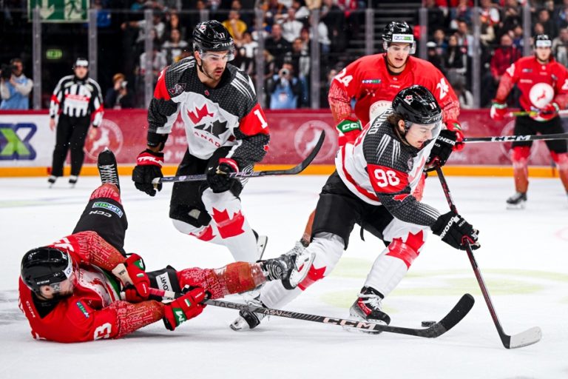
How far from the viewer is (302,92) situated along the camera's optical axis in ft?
69.5

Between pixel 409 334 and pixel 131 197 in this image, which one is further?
pixel 131 197

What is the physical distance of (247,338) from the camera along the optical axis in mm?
7199

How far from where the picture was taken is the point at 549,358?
652 cm

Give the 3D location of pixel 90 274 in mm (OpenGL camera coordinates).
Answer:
(-708, -310, -7273)

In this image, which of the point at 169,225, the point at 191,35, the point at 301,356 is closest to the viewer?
the point at 301,356

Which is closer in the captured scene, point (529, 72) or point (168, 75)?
point (168, 75)

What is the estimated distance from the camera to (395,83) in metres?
9.99

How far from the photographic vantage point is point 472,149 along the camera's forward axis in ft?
69.1

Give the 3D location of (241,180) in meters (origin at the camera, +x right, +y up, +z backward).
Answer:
(-0.18, 0.04, -8.55)

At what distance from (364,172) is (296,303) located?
1101 millimetres

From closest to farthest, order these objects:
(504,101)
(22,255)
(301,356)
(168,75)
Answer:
(301,356) → (168,75) → (22,255) → (504,101)

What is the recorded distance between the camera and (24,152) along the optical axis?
20.7 metres

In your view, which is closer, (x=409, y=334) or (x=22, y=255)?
(x=409, y=334)

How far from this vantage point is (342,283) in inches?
371

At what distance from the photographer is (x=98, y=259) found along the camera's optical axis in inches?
287

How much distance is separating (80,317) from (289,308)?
5.36 feet

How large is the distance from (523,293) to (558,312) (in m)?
0.87

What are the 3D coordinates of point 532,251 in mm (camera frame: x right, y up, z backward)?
(1435, -356, -11453)

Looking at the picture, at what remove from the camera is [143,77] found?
69.1 ft

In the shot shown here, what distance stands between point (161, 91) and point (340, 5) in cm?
1491

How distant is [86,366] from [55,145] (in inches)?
521

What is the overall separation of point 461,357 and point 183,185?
8.23ft
